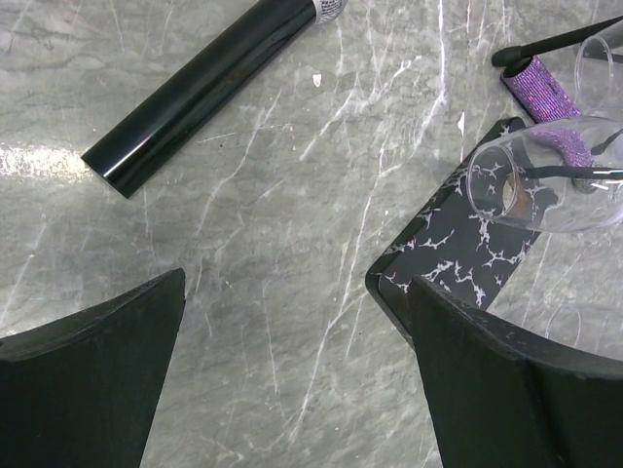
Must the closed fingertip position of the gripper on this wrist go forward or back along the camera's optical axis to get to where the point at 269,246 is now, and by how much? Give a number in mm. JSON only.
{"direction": "forward", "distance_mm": 160}

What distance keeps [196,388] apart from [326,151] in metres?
0.22

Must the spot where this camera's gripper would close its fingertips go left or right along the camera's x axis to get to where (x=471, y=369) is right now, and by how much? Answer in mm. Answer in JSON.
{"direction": "right", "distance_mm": 44}

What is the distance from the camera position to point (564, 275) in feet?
1.71

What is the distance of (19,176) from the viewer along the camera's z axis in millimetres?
228

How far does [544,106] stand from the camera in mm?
427

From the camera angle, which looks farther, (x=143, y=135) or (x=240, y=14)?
(x=240, y=14)

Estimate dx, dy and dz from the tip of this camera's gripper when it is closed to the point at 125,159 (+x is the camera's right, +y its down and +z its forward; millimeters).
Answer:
(-105, -64, 78)

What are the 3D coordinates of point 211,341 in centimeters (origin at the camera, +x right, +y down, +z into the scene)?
(-7.6, 8.1, 29.4)

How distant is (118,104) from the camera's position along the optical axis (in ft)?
0.82

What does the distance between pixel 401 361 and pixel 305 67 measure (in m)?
0.29

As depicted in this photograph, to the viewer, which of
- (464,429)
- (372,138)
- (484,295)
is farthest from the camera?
(484,295)

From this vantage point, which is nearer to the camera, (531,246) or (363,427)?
(363,427)

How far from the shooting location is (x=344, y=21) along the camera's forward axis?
1.064ft

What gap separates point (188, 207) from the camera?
0.28 m

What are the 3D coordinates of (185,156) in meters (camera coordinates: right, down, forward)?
(-0.089, -0.057, 0.273)

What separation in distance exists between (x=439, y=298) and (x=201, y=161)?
0.21 metres

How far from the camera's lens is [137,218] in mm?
261

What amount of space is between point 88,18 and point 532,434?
0.30m

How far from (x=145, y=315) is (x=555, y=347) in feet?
0.35

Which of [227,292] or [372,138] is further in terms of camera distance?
[372,138]

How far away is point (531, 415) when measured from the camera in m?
0.07

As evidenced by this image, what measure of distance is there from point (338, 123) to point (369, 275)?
0.458 ft

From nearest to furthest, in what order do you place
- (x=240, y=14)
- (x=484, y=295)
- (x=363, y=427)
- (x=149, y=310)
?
(x=149, y=310), (x=240, y=14), (x=363, y=427), (x=484, y=295)

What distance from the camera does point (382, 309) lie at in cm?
37.1

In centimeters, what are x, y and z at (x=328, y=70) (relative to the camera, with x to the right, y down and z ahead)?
(1.5, -14.0, 32.1)

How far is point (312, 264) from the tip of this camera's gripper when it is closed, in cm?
18.1
